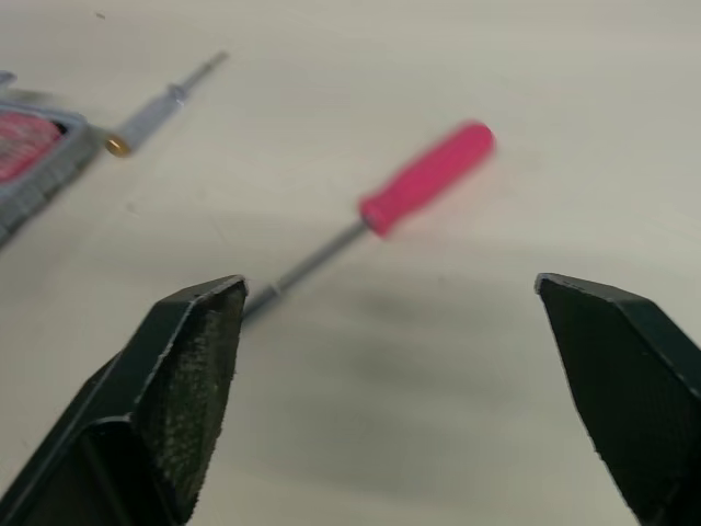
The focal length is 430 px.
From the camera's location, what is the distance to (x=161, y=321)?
0.222ft

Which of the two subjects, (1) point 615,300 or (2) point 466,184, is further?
(2) point 466,184

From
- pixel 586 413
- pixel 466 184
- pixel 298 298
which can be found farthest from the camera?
pixel 466 184

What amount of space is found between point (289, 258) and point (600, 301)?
0.161 metres

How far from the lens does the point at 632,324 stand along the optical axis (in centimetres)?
6.8

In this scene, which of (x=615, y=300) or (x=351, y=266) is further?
(x=351, y=266)

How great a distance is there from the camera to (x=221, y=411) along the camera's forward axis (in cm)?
8.1

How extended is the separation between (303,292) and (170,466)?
142mm

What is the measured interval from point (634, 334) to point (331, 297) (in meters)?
0.143

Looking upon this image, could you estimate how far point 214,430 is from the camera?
3.00 inches

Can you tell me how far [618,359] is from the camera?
7.1cm

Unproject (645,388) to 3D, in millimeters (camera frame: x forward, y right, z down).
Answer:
(65, 45, 19)

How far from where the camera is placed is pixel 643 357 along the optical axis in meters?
0.065

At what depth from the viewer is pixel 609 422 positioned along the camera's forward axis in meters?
0.074

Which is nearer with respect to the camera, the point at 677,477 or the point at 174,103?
the point at 677,477

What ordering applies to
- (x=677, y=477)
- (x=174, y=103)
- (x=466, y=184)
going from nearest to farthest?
1. (x=677, y=477)
2. (x=466, y=184)
3. (x=174, y=103)

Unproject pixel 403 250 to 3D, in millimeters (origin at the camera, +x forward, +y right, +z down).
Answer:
(215, 25, -6)

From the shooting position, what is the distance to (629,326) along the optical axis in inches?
2.70

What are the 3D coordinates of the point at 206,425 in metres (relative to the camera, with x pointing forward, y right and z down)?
(0.072, -0.025, 0.028)

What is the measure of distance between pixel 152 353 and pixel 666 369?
0.074m

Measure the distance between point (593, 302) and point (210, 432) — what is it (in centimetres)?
7.3

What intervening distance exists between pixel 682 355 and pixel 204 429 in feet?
0.246

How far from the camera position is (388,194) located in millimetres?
215
